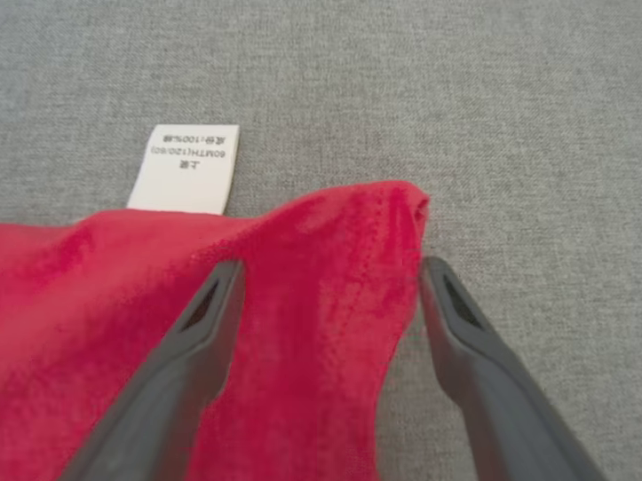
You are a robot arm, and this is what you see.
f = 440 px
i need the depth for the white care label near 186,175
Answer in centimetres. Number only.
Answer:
13.0
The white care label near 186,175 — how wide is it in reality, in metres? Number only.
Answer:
0.027
